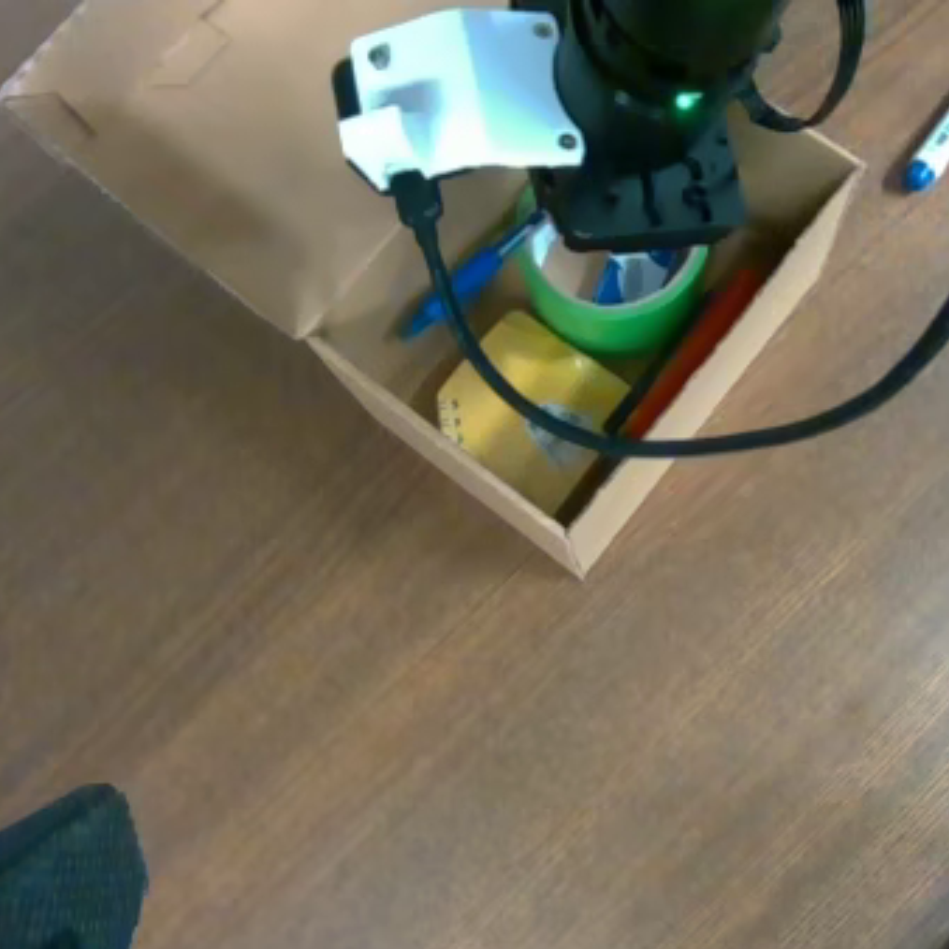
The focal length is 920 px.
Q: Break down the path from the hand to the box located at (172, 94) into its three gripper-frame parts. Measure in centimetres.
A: 17.6 centimetres left, 6.1 centimetres up and 34.3 centimetres forward
